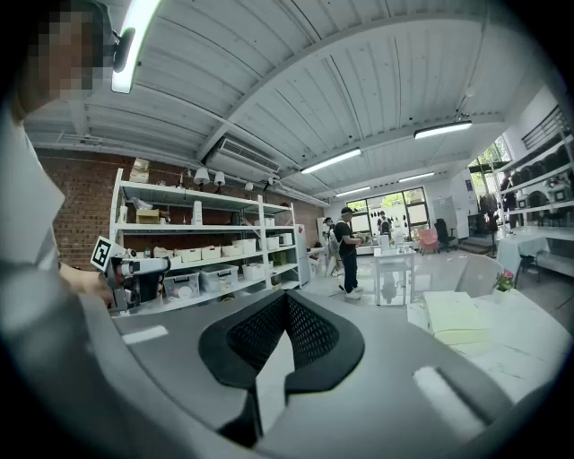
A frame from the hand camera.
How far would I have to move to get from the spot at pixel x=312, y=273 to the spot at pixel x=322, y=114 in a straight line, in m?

Around 3.67 metres.

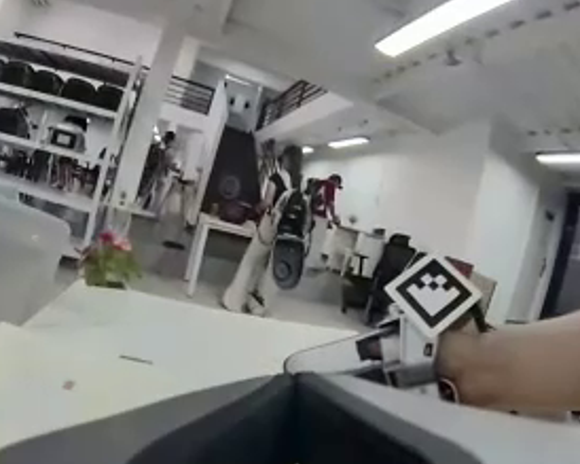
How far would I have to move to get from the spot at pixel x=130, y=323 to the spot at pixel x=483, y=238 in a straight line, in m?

Around 4.16 metres.

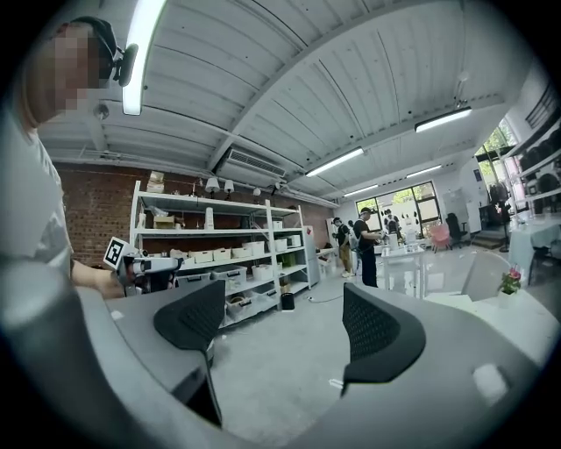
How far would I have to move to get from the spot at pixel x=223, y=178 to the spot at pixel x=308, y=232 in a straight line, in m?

Around 2.34 metres.

